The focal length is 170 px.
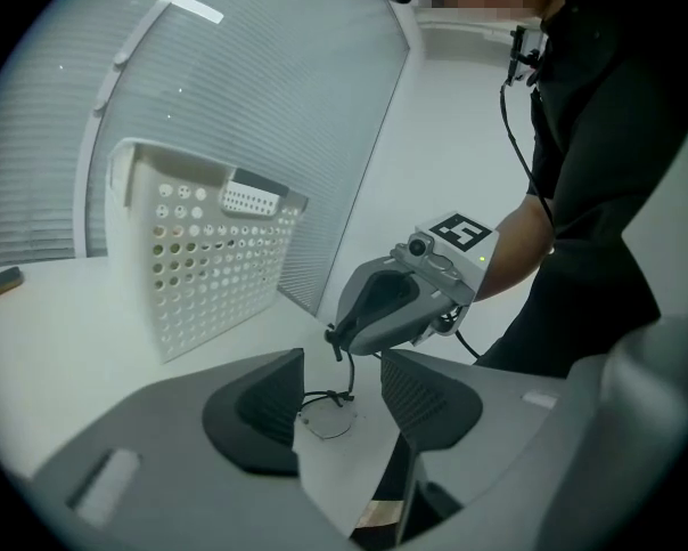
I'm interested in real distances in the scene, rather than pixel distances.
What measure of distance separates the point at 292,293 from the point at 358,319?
31.98 inches

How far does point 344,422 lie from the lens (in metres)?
0.16

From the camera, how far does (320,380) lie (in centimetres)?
20.8

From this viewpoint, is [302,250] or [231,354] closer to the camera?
[231,354]

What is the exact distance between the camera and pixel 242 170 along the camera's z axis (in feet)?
0.40

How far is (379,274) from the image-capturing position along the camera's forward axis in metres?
0.17

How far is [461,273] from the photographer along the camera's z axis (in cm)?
14.9

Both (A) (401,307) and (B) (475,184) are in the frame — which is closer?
(A) (401,307)

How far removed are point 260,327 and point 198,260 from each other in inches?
6.15

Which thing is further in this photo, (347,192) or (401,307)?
(347,192)

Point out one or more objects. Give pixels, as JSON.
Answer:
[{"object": "glasses", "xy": [326, 420]}]

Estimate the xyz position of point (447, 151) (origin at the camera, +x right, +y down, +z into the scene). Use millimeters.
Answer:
(575, -682, 734)

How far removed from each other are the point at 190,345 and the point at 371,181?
41.98 inches

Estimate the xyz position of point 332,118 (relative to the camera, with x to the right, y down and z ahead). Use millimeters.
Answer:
(-50, -665, 565)

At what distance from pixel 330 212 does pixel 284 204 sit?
69.5cm

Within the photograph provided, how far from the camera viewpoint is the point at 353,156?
0.80 meters

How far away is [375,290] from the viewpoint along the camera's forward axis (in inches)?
6.85

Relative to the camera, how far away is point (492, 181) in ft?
2.20
